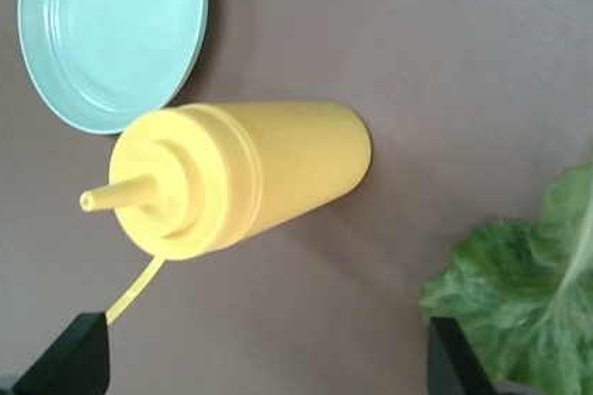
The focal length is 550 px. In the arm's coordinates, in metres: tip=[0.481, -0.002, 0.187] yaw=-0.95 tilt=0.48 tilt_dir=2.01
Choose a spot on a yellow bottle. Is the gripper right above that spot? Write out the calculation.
Yellow bottle: at (204, 176)
Going straight down, the gripper lands at: (431, 216)
Error right in the picture ≈ -0.046 m
Error up in the picture ≈ 0.041 m
Picture right, in the arm's axes = (cos(yaw), sin(yaw)) = (cos(-0.95), sin(-0.95)) = (0.582, -0.813)
Picture up, in the arm's axes = (-sin(yaw), cos(yaw)) = (0.813, 0.582)
Move = error right · picture right + error up · picture up = -0.046 · (0.582, -0.813) + 0.041 · (0.813, 0.582) = (0.007, 0.061) m
Target = tip + move = (0.481, -0.002) + (0.007, 0.061) = (0.488, 0.059) m
Length of the move = √(0.007² + 0.061²) = 0.061 m
Lined up (within 0.02 m)? 0.061 ≥ 0.02, so no
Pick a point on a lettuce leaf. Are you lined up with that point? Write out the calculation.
Lettuce leaf: at (536, 293)
Going straight down, the gripper lands at: (431, 216)
Error right in the picture ≈ 0.062 m
Error up in the picture ≈ -0.036 m
Picture right, in the arm's axes = (cos(yaw), sin(yaw)) = (cos(-0.95), sin(-0.95)) = (0.582, -0.813)
Picture up, in the arm's axes = (-sin(yaw), cos(yaw)) = (0.813, 0.582)
Move = error right · picture right + error up · picture up = 0.062 · (0.582, -0.813) + (-0.036) · (0.813, 0.582) = (0.007, -0.071) m
Target = tip + move = (0.481, -0.002) + (0.007, -0.071) = (0.488, -0.073) m
Length of the move = √(0.007² + (-0.071)²) = 0.071 m
Lined up (within 0.02 m)? 0.071 ≥ 0.02, so no
